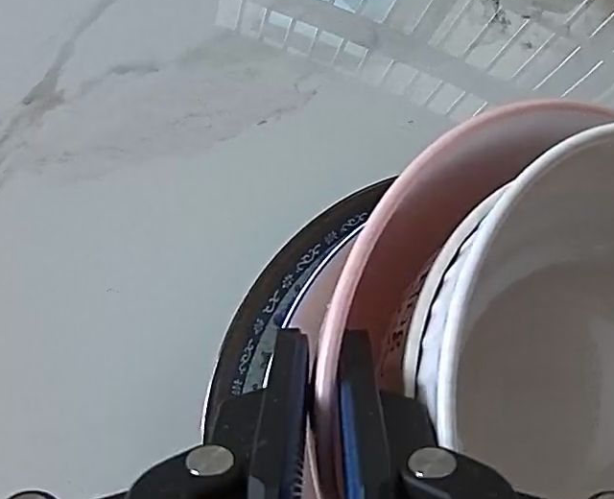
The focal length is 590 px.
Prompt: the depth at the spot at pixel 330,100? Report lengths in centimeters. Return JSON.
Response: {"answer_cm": 24.1}

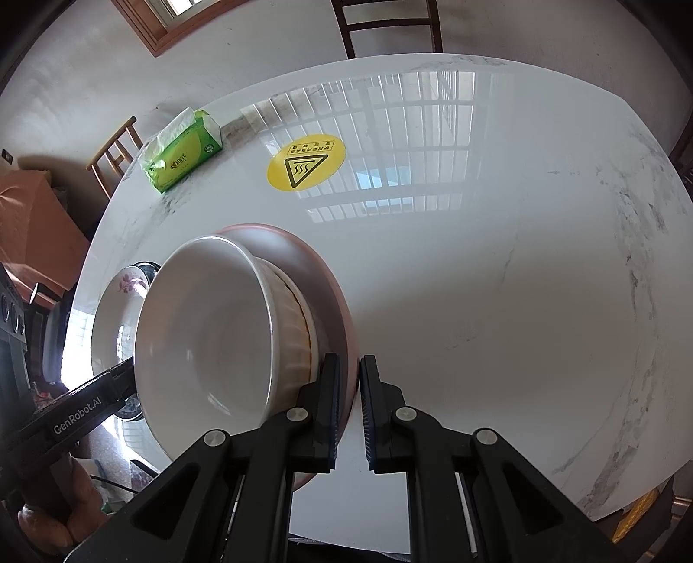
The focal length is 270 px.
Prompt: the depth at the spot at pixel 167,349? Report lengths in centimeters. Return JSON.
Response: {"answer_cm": 14.1}

